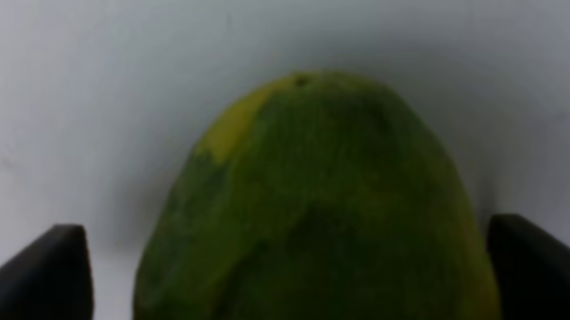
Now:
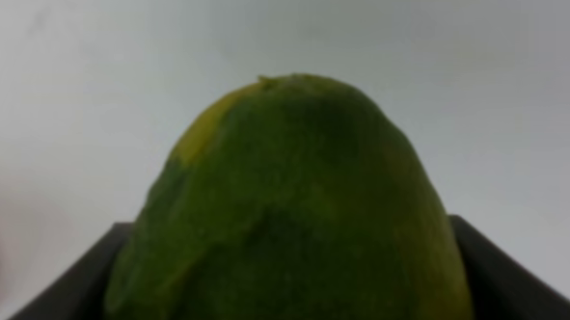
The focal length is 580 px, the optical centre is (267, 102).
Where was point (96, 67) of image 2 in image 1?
[30, 179]
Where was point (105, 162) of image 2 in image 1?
hidden
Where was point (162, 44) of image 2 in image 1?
[121, 135]
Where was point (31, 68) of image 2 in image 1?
out of view
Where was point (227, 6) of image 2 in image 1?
[210, 68]
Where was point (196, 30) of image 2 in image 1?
[169, 108]
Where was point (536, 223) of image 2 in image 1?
out of view
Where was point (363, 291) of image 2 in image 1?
on the gripper
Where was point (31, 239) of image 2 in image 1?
out of view
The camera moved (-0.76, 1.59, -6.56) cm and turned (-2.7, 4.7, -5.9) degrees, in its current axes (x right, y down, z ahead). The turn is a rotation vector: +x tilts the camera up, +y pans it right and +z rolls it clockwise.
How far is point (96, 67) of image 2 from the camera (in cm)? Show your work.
In image 1: (30, 179)
Lens distortion: small
With the camera's turn undone = (30, 179) rotated by (2.7, -4.7, 5.9) degrees = (-32, 126)
Shift in x = -32 - 96 = -128 px
Pixels from centre = -32 - 267 = -299 px
Depth = (focal length * move right - pixels from centre * move ahead) / shift = (580 * (-0.76) - (-299) * (-6.56)) / (-128) = (-440.8 - 1961.44) / (-128) = -2402.24 / (-128) = 18.8 cm
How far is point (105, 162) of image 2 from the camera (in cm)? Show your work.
In image 1: hidden, so can't triangulate
Estimated depth ~ 19.9 cm
